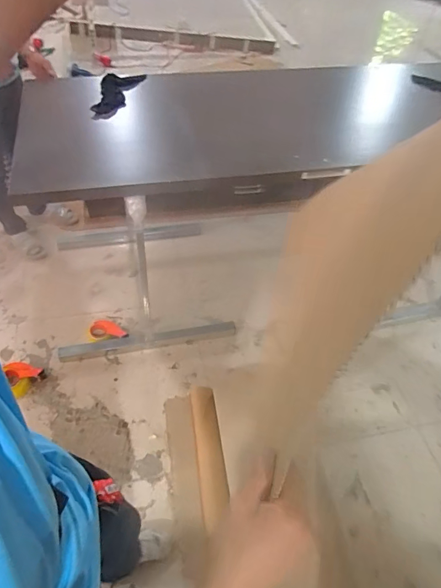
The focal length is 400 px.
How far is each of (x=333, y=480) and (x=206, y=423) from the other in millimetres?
500

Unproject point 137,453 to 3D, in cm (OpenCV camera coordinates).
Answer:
(-31.2, 59.7, 144.4)

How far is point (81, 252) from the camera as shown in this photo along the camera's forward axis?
212.4 cm

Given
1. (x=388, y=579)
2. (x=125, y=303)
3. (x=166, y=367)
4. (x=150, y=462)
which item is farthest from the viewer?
(x=125, y=303)

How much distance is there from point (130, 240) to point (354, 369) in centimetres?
131.6

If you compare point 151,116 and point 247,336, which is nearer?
point 151,116

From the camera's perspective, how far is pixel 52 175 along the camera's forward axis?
1.738m

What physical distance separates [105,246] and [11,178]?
56.8cm

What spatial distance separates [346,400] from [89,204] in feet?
5.528

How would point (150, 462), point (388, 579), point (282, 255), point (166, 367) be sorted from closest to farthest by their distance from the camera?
point (388, 579) → point (150, 462) → point (166, 367) → point (282, 255)

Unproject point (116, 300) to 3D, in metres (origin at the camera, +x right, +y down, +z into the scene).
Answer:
(-0.502, 0.033, 1.886)

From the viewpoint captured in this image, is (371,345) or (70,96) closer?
(70,96)

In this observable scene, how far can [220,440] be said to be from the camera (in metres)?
1.495

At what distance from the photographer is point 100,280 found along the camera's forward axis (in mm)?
1987

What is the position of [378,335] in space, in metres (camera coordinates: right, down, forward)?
(0.758, 0.205, 1.952)

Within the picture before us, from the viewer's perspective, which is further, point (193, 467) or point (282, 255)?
point (282, 255)

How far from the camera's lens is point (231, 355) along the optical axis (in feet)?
5.773

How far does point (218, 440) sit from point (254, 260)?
3.213 ft

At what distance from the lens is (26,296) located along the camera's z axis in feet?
6.497

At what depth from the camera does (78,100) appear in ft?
5.100

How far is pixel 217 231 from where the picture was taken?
7.561ft

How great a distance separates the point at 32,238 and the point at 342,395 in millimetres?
1725

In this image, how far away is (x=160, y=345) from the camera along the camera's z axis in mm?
1726
